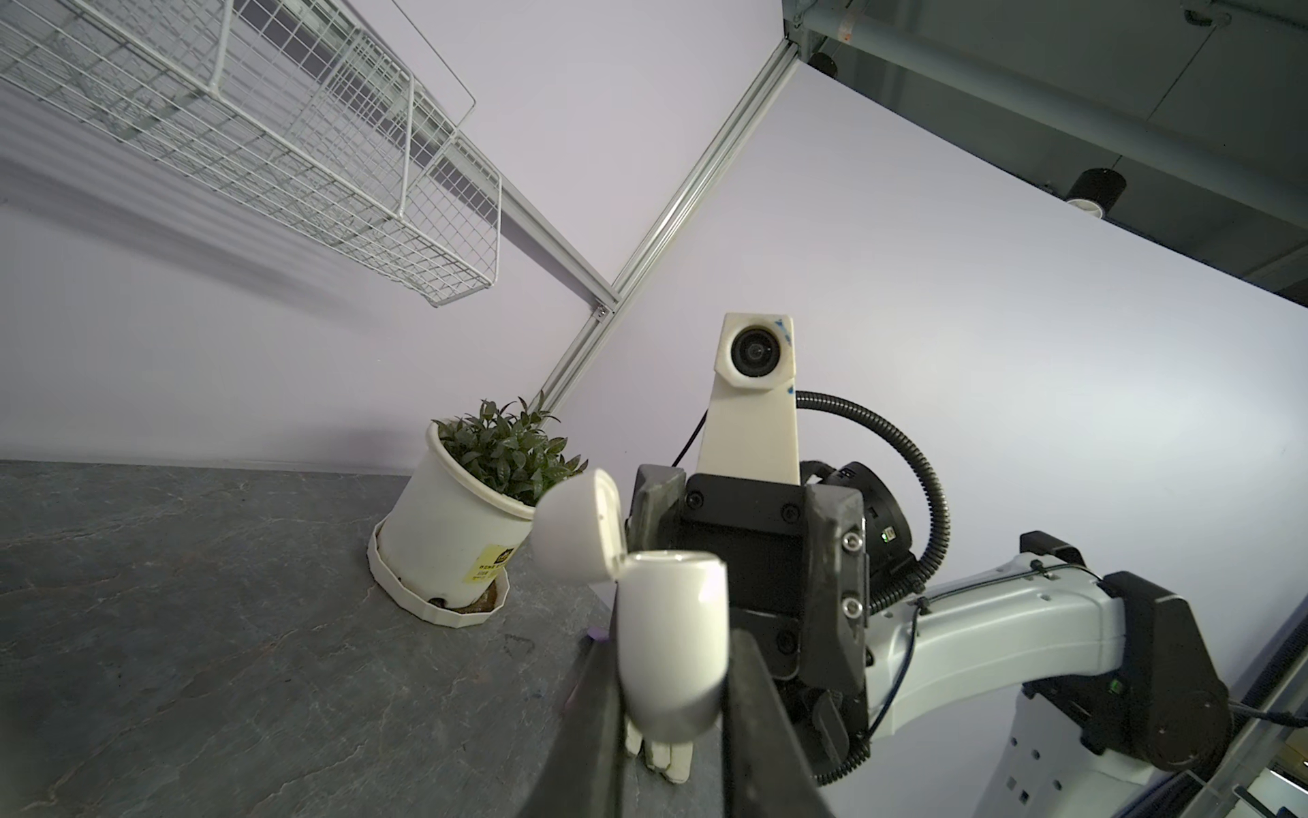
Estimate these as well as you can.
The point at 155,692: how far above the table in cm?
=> 0.0
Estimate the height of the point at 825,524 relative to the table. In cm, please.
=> 32.7
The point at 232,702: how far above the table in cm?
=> 0.0
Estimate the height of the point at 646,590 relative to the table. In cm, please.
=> 30.0
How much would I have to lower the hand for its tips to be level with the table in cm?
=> 28.6
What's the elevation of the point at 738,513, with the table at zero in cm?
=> 30.9
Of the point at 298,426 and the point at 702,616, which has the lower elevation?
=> point at 298,426
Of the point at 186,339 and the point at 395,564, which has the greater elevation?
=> point at 186,339
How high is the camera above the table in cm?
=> 33.1
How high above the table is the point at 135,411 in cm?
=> 2.6
